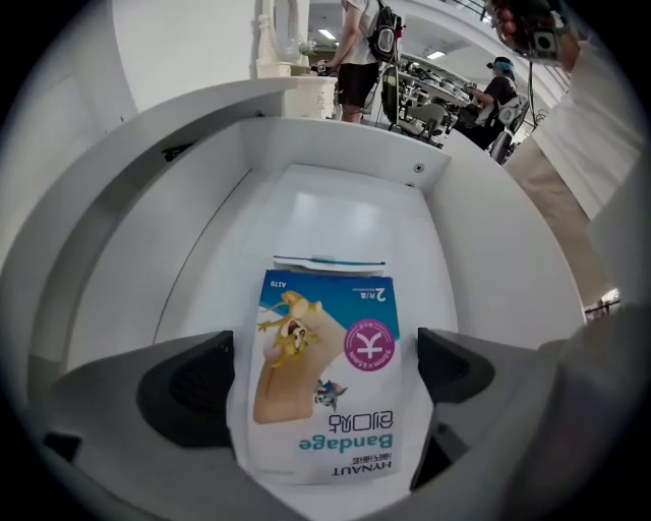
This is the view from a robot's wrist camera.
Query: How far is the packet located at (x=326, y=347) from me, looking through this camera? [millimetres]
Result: 80
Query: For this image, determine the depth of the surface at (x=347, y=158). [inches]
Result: 7.3
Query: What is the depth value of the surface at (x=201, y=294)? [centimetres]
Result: 11.1
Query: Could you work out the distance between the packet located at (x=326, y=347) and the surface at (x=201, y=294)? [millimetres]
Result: 116
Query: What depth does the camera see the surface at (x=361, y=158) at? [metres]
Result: 0.182
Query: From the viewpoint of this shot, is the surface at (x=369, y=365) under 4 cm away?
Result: no
